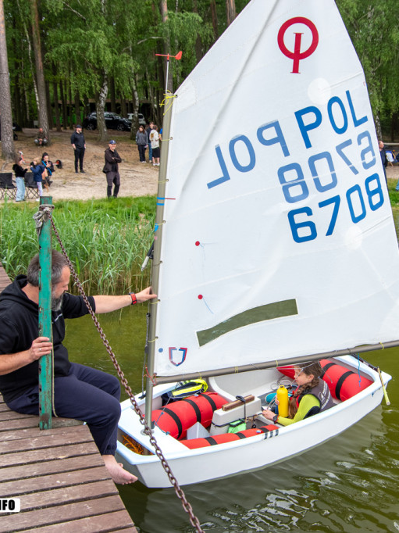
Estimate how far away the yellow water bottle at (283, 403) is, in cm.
581.2
